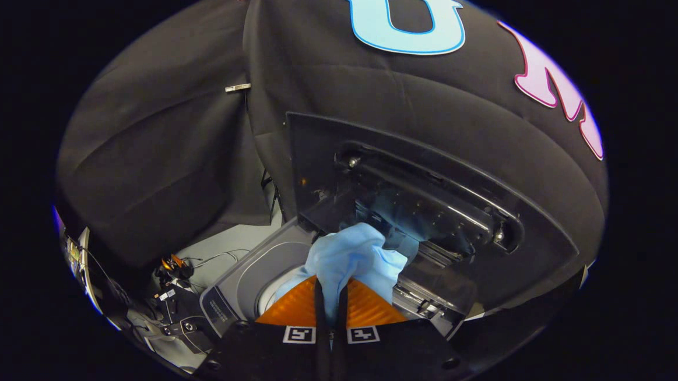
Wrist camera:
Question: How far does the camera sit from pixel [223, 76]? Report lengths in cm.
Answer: That's 55.8 cm.

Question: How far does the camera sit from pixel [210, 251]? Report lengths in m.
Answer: 1.016 m from the camera.

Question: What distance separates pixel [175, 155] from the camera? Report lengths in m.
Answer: Approximately 0.625 m.

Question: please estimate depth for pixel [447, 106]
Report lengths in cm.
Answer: About 33.9 cm from the camera.

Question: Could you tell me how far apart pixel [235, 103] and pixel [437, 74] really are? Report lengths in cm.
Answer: Looks like 79.3 cm.

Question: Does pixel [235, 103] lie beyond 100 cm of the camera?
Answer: no

